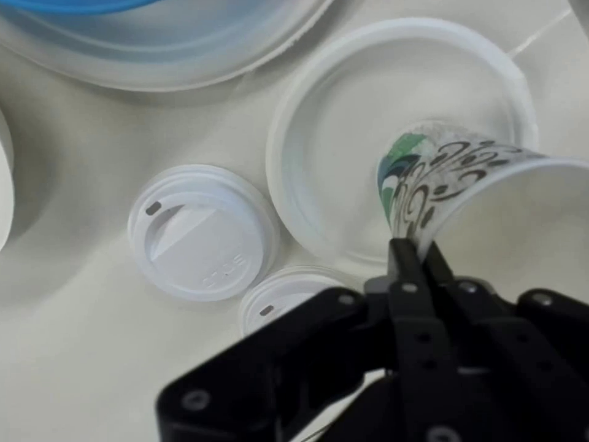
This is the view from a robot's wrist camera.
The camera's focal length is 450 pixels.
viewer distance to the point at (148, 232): 10.6 inches
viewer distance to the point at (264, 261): 10.9 inches
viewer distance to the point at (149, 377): 13.4 inches
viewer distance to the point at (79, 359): 13.2 inches
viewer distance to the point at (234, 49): 8.9 inches
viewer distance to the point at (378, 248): 11.2 inches
